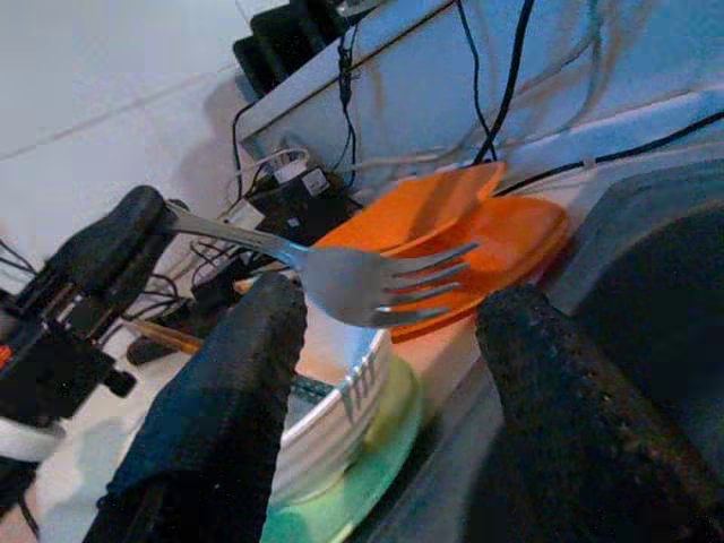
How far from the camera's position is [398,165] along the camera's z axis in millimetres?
605

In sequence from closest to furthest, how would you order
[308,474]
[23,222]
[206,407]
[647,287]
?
[206,407], [308,474], [647,287], [23,222]

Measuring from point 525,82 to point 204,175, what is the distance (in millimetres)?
569

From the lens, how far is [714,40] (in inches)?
12.92

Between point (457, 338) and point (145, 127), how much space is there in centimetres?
67.4

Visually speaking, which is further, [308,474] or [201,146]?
[201,146]

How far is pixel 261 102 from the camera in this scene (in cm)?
72.6

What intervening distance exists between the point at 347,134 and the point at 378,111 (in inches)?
3.21

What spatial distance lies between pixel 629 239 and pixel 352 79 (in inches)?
15.59

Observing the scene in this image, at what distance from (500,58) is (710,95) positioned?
0.558ft

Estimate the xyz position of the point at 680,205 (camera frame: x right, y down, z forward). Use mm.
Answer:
(215, -40, 303)

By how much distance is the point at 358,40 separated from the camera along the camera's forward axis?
0.52 meters

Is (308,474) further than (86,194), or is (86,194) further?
(86,194)

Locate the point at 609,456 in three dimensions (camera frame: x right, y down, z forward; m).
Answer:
(0.034, 0.026, 0.061)

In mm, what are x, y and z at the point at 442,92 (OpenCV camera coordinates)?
(89, -188, 490)

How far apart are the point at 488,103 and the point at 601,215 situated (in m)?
0.18

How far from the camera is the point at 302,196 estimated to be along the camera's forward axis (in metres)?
0.67

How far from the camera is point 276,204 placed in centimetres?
68.2

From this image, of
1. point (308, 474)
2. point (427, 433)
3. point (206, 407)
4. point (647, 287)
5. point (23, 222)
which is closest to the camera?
point (206, 407)

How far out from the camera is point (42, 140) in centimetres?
66.6

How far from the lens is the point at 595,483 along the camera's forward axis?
0.206ft

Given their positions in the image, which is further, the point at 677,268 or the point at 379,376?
the point at 677,268

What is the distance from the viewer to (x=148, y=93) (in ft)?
2.46
